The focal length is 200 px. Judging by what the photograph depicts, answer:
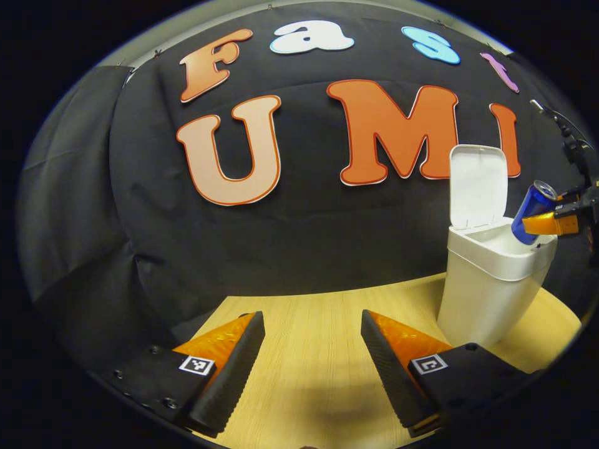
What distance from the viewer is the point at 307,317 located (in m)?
0.23

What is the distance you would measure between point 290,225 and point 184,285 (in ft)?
0.67

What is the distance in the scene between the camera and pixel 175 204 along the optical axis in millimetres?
227

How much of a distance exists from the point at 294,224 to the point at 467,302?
0.627 ft

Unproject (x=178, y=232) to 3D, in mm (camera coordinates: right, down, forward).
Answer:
(-166, 11, 238)

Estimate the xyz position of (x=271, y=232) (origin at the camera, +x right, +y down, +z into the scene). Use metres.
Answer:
(-0.032, 0.010, 0.222)

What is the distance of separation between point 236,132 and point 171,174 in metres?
0.11

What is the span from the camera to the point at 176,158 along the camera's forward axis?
20.8 centimetres

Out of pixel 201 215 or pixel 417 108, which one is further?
pixel 201 215

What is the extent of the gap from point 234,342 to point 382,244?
18.6 centimetres

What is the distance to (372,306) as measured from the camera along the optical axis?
22.2cm

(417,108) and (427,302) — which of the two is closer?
(417,108)

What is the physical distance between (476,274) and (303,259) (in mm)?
184

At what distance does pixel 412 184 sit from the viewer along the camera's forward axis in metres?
0.18

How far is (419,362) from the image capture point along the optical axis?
0.180 ft

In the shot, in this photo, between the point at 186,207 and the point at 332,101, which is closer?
the point at 332,101

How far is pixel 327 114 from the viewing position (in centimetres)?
15.9

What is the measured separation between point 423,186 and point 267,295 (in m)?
0.26

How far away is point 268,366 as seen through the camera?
6.34 inches

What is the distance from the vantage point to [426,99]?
0.13m

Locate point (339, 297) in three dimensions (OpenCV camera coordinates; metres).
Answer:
(0.054, 0.113, 0.251)
